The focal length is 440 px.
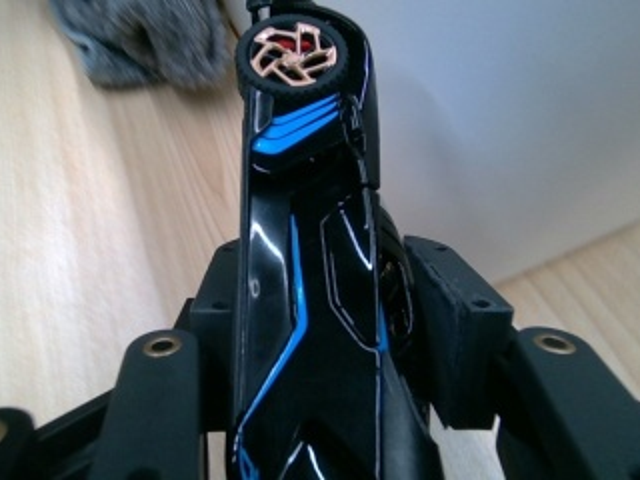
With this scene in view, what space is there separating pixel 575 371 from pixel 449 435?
0.341 feet

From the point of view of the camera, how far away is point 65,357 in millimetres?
154

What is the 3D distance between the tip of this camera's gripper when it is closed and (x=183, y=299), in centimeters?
8.5

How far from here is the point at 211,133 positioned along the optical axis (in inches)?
8.81

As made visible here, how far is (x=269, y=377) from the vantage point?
0.221 feet

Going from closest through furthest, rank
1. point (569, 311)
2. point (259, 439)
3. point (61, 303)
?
point (259, 439), point (61, 303), point (569, 311)

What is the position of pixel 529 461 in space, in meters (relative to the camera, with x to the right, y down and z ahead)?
(0.030, 0.032, 0.065)

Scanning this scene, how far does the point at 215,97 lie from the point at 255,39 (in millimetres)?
168

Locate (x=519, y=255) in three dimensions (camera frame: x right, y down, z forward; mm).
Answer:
(83, 6, 188)

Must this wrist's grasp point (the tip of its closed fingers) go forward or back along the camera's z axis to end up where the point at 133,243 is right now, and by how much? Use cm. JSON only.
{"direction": "forward", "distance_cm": 7.0}

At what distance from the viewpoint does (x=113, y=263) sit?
0.580ft

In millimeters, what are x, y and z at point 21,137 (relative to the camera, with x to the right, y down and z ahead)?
(-149, -52, 207)

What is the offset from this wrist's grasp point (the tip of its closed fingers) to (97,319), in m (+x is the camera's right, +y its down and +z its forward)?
(-0.088, 0.024, 0.050)

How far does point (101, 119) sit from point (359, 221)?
0.197m

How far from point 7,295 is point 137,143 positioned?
0.302 feet

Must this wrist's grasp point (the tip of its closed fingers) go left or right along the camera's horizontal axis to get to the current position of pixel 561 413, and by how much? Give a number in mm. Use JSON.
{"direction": "right", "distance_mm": 28}

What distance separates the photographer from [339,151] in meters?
0.078

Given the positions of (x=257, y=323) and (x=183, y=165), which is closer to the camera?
(x=257, y=323)

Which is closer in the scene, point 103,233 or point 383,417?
point 383,417

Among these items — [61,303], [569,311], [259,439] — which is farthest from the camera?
[569,311]

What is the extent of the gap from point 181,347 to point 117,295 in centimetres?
11.9

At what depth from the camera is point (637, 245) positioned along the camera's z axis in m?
0.214

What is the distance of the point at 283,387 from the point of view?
6.7 cm

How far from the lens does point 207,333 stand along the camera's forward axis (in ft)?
0.237

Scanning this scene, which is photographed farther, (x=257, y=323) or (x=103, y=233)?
(x=103, y=233)

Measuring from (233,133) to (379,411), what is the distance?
187 mm

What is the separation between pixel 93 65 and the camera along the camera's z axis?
221 mm
